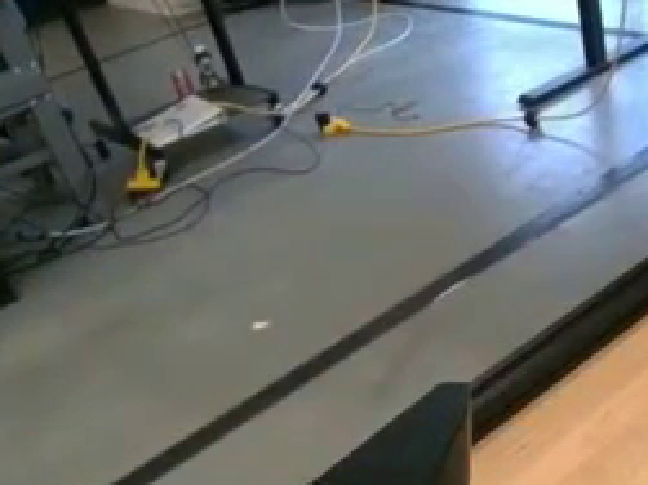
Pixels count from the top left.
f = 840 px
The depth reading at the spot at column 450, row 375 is 1.87 m.
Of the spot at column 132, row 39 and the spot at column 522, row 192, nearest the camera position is the spot at column 522, row 192.
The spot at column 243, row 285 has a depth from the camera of 2.53 m.
